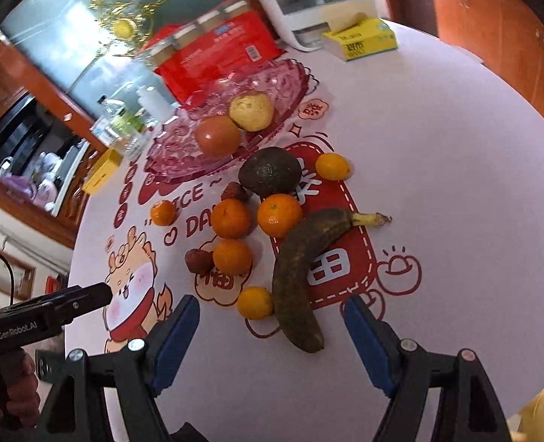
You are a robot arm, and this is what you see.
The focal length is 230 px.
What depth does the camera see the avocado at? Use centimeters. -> 22.9 centimetres.
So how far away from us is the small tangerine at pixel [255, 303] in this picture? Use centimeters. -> 19.2 centimetres.
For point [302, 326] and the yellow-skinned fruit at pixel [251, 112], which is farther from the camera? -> The yellow-skinned fruit at pixel [251, 112].
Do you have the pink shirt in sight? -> Nope.
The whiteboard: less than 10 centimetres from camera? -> Not in this picture.
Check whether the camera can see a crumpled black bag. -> Nope.
